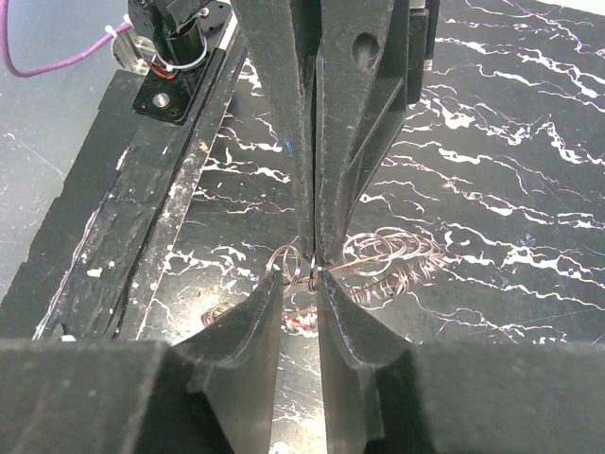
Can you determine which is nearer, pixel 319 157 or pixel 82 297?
pixel 319 157

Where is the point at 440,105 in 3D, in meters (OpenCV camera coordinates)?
(0.181, -0.164, 0.483)

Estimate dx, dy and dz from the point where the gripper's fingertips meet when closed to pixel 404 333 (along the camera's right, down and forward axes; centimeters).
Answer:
(11.1, 9.1, 25.1)

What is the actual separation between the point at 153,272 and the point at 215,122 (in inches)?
7.95

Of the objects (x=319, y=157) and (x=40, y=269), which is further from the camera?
(x=40, y=269)

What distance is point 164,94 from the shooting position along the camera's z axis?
0.471m

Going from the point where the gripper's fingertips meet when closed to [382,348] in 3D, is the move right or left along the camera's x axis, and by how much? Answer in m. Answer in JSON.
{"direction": "right", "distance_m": 0.017}

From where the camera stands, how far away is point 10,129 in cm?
45.9

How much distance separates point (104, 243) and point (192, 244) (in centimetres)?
10.2

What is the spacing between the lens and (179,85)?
47.6 centimetres

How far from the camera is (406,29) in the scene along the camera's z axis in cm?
11.7

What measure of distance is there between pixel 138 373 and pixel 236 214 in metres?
0.408

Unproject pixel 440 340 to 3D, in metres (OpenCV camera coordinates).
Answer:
(0.149, 0.119, 0.399)

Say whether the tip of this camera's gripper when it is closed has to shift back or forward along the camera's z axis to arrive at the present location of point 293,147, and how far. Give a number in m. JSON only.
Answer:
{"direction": "back", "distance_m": 0.021}

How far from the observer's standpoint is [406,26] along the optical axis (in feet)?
0.381

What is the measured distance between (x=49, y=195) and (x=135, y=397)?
0.497 meters

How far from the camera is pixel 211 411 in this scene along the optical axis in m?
0.053

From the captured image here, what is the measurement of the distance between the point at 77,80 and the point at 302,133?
1.611 feet

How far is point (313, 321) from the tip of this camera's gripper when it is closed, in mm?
264

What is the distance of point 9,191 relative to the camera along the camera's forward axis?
1.427 feet

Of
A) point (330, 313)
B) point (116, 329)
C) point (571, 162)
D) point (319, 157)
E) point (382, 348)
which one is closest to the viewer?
point (382, 348)

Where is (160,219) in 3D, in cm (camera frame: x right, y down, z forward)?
(-16.9, -1.3, 43.7)

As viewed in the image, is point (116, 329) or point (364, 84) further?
point (116, 329)

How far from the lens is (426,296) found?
1.353 feet

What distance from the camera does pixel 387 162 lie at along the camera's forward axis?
458mm

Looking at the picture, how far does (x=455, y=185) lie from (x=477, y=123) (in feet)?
0.318

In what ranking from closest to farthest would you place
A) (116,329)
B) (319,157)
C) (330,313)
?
(330,313) → (319,157) → (116,329)
